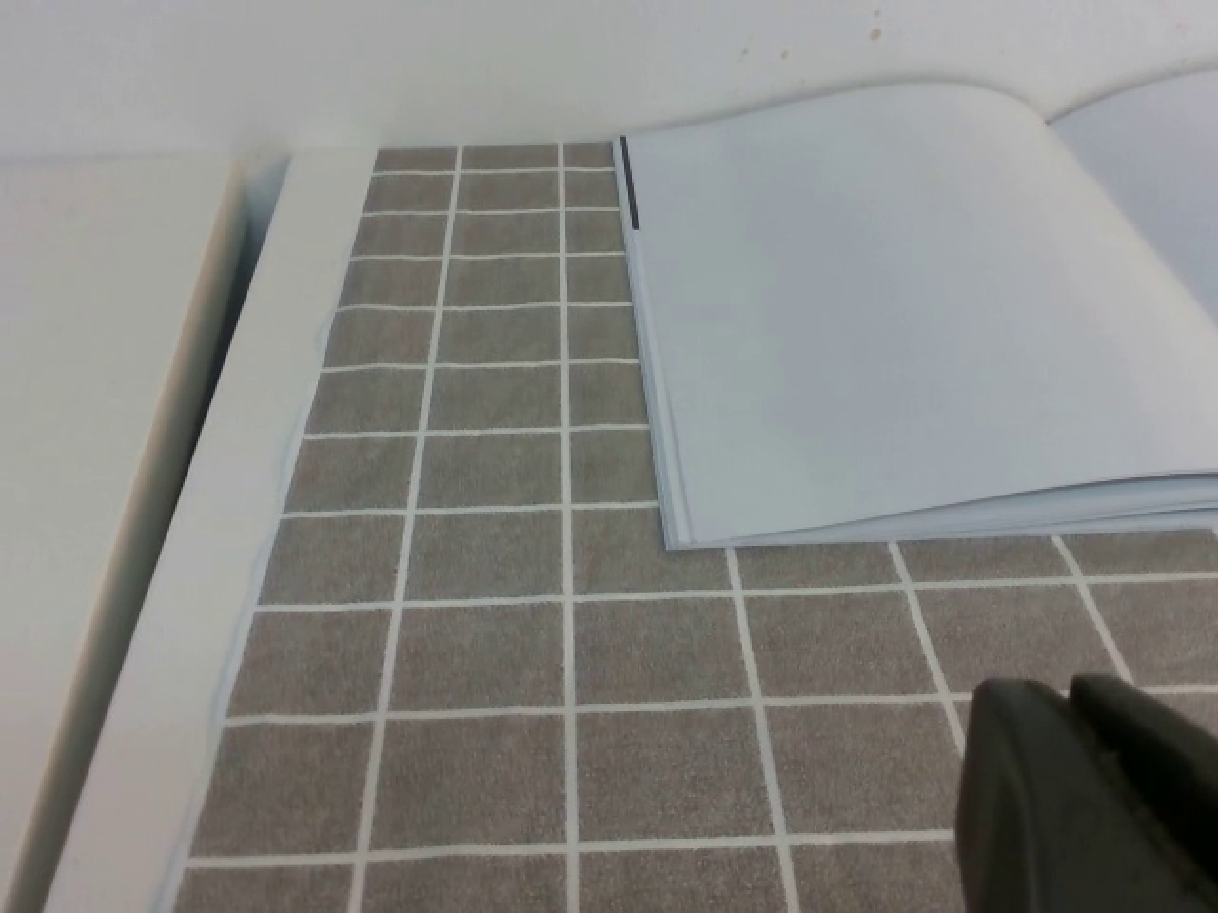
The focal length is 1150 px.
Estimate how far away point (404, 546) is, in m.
0.35
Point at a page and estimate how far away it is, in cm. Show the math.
Location: (903, 314)
Edge pixels: (645, 337), (1161, 263)
Size in pixels = √((1161 - 645)² + (337 - 263)²) = 521 px
True size ≈ 20.4 cm
Depth = focal length · true size / size in pixels = 1150 · 20.4 / 521 = 45.0 cm
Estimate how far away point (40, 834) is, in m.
0.28
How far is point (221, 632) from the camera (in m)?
0.32
